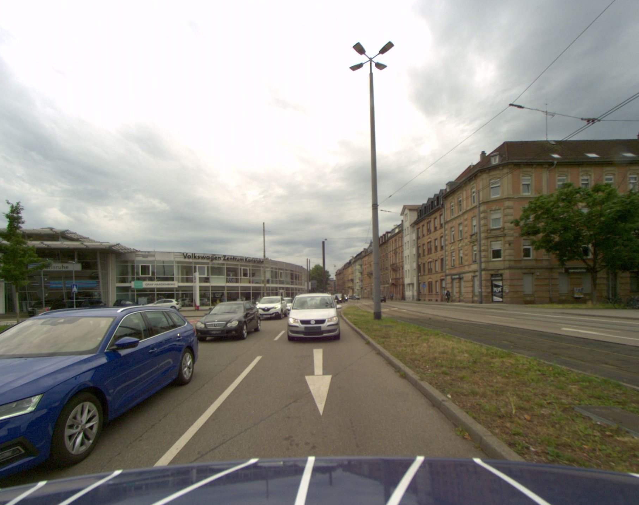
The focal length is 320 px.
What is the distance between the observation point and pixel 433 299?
2049 inches

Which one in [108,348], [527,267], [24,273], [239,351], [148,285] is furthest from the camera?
[148,285]

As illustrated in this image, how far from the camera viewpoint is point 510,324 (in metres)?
15.1

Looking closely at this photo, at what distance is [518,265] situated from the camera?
117 feet

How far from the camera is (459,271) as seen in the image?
43.3m

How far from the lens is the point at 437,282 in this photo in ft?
168

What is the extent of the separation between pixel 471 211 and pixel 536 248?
486 inches

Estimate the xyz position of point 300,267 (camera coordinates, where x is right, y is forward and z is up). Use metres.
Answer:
(-3.69, 62.76, -3.07)

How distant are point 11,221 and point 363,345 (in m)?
18.8

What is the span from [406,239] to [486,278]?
93.4ft

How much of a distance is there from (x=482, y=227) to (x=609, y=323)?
958 inches

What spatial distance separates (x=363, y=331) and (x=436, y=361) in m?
5.97

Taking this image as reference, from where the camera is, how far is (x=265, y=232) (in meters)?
48.7

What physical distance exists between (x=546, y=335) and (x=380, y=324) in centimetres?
638

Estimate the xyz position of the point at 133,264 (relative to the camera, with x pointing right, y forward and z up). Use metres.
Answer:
(-22.19, 38.13, -1.50)

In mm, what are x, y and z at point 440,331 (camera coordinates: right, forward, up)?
(5016, 13152, -3289)

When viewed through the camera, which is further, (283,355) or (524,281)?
(524,281)

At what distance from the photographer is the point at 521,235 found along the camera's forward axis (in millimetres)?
36063

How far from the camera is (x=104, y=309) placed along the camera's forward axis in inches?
1241

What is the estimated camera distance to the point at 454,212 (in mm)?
45763

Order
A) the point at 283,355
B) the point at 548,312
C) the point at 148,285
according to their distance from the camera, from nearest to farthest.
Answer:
the point at 283,355 < the point at 548,312 < the point at 148,285

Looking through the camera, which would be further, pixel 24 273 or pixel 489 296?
pixel 489 296

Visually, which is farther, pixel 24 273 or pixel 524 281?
pixel 524 281
